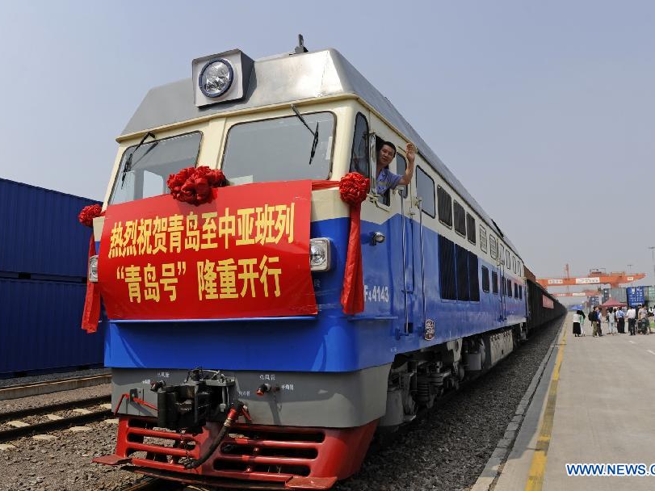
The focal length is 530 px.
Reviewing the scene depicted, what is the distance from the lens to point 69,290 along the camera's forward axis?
13.3 meters

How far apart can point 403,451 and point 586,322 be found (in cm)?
6197

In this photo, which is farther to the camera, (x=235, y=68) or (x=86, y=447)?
(x=86, y=447)

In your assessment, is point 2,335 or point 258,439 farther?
point 2,335

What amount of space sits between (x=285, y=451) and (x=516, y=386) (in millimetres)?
7230

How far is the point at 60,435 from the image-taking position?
6.65 meters

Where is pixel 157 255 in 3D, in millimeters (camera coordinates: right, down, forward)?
(-1335, 79, 4142)

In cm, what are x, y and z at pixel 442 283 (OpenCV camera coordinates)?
(134, 43, 608)

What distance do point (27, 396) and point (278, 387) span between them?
8343 millimetres

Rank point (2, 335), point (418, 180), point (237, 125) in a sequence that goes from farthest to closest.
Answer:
point (2, 335) → point (418, 180) → point (237, 125)

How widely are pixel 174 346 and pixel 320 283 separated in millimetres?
1398

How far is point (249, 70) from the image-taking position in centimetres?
460

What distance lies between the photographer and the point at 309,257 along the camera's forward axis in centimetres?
366

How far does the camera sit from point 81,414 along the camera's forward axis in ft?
25.1

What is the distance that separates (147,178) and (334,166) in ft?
6.36

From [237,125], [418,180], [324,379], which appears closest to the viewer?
[324,379]

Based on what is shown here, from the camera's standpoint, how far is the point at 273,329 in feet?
12.7

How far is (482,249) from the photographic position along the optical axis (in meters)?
9.65

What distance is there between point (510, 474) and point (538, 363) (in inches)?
392

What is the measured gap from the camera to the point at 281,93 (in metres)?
4.39

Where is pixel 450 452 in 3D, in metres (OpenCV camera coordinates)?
(1.32, 2.23, 5.66)

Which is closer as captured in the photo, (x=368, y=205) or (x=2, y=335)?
(x=368, y=205)

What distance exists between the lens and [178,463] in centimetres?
408
